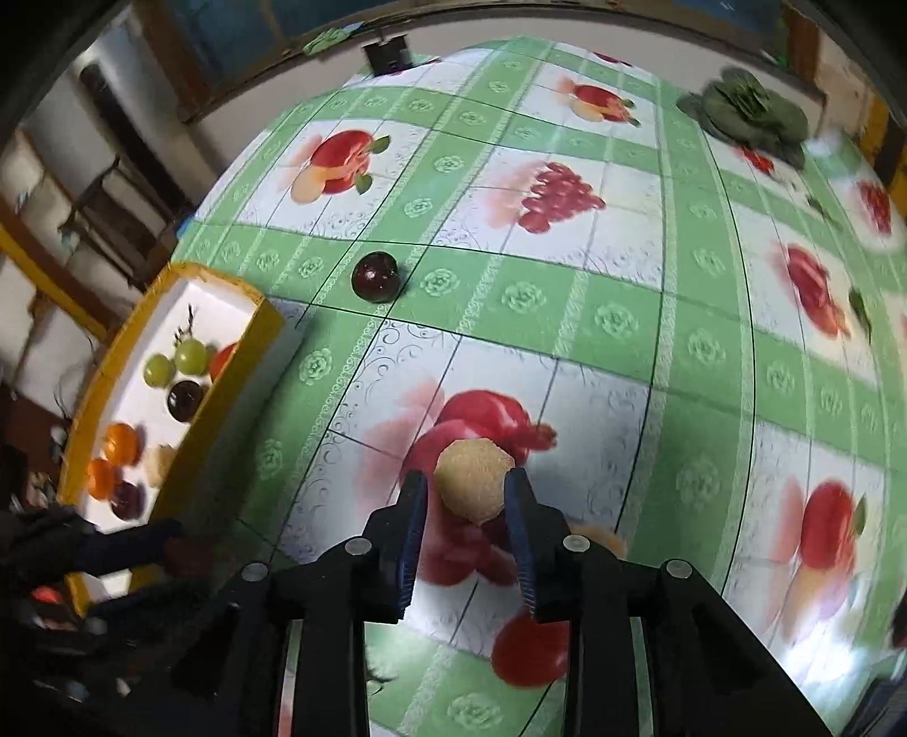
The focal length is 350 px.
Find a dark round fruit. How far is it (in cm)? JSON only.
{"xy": [184, 397], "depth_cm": 16.9}
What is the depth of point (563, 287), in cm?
17.5
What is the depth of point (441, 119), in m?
0.25
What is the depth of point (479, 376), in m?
0.16
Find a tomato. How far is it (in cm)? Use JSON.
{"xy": [530, 653], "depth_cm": 9.2}
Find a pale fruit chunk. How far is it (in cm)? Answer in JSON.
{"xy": [470, 469], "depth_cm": 12.5}
